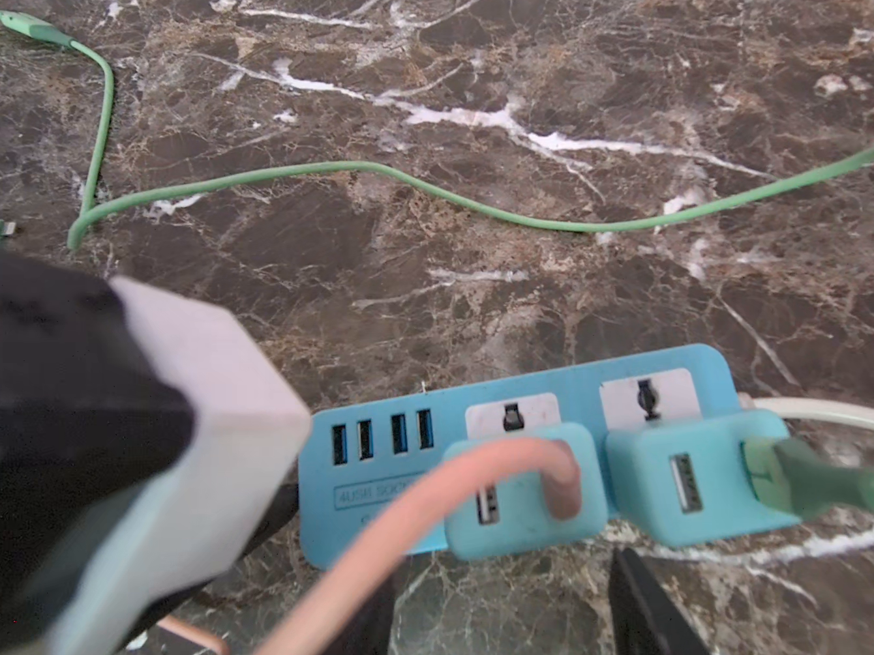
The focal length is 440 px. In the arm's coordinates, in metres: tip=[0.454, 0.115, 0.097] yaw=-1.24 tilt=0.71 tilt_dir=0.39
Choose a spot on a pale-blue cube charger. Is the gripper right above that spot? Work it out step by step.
Pale-blue cube charger: at (522, 493)
Going straight down, the gripper lands at: (503, 511)
Offset right in the image: about 0.004 m
Offset up in the image: about 0.004 m
Image right, in the arm's axes = (cos(yaw), sin(yaw)) = (cos(-1.24), sin(-1.24)) = (0.325, -0.946)
Image up, in the arm's axes = (-sin(yaw), cos(yaw)) = (0.946, 0.325)
Move = offset right * image right + offset up * image up = 0.004 * (0.325, -0.946) + 0.004 * (0.946, 0.325) = (0.005, -0.002) m
New position = tip + move = (0.454, 0.115) + (0.005, -0.002) = (0.459, 0.113) m
Length of the move = sqrt(0.005^2 + (-0.002)^2) = 0.005 m
Lined up (within 0.02 m)? 0.005 < 0.02, so yes
